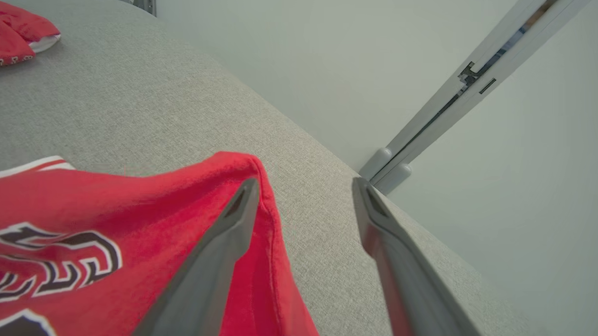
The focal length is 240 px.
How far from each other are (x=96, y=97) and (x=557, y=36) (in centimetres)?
67.7

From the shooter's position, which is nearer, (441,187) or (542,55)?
(542,55)

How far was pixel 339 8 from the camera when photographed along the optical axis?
0.535 metres

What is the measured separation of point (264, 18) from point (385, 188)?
22.97 inches

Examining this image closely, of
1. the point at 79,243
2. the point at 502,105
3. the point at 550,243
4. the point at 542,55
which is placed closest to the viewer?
the point at 79,243

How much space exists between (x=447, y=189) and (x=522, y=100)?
254 millimetres

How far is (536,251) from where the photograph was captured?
1.849ft

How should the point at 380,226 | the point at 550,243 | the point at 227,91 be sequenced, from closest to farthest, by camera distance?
the point at 380,226, the point at 227,91, the point at 550,243

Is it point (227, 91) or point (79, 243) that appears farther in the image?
point (227, 91)

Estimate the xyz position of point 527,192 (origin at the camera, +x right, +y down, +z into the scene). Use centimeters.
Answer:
(50.1, 5.4, 51.5)

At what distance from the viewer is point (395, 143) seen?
0.633 metres

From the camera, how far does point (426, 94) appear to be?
534 mm

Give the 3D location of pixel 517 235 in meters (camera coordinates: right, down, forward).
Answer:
(0.529, 0.163, 0.572)

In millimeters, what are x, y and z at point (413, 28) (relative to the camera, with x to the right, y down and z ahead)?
(235, -286, 483)

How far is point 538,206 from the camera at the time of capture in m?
0.515

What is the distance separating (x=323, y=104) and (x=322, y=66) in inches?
4.03

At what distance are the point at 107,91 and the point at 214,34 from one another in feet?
2.031

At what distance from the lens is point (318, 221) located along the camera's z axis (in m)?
0.262

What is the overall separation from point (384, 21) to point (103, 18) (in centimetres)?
51.5

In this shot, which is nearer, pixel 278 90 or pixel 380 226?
pixel 380 226

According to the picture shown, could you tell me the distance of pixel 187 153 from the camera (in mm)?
251

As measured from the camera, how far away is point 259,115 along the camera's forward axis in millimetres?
345

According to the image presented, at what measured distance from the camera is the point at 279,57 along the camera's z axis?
0.684 metres
